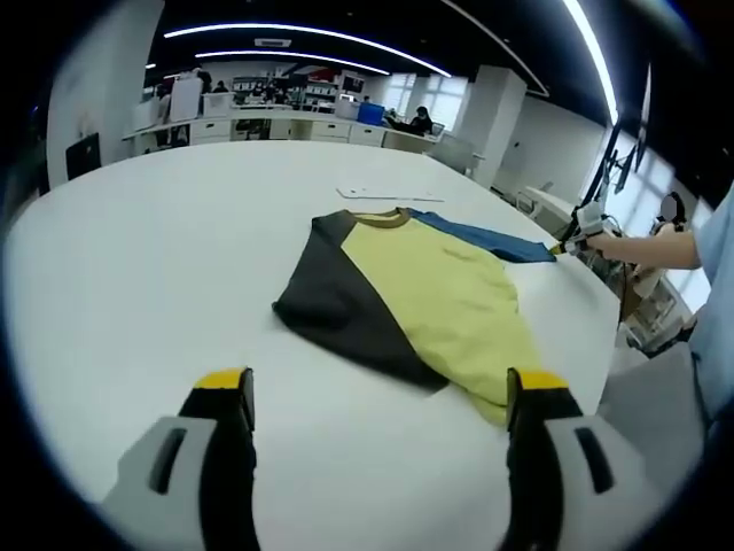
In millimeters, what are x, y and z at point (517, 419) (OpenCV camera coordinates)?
(54, 57, 68)

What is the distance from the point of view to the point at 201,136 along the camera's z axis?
142.7cm

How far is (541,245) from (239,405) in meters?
0.739

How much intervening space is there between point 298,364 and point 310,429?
0.200 ft

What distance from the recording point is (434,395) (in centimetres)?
20.0

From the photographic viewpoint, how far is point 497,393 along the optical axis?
18.5cm

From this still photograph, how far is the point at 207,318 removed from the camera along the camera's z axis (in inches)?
7.82

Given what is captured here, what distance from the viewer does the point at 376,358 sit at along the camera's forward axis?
0.691ft

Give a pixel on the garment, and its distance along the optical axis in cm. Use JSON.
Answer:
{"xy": [419, 293], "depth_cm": 29.2}

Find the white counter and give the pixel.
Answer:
[149, 253]

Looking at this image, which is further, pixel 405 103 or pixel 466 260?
pixel 405 103

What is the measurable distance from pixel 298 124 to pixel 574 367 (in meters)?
2.838

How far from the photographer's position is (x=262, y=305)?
9.07 inches

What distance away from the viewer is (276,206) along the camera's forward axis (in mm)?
393

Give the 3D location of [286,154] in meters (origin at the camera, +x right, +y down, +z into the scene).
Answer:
(-0.288, -0.367, 0.661)

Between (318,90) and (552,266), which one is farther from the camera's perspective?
(318,90)

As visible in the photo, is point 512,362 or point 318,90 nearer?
point 512,362

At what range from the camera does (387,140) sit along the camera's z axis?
251.6 cm

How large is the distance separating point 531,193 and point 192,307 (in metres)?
2.600
